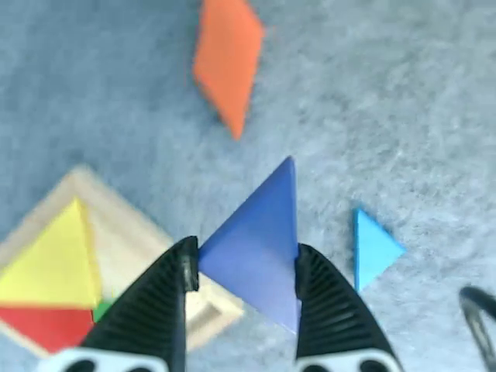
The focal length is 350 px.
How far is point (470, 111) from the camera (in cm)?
16.6
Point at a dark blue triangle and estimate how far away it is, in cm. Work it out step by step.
Pixel: (249, 256)
Opposite edges: (202, 246), (297, 244)
Size in pixels = sqrt((297 - 202)^2 + (246 - 244)^2) = 95 px
Actual size: about 3.2 cm
Distance = focal length * actual size / size in pixels = 350 * 3.2 / 95 = 11.8 cm
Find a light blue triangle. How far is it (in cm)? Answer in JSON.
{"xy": [377, 251], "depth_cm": 18.4}
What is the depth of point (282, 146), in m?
0.173
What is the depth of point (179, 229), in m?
0.191
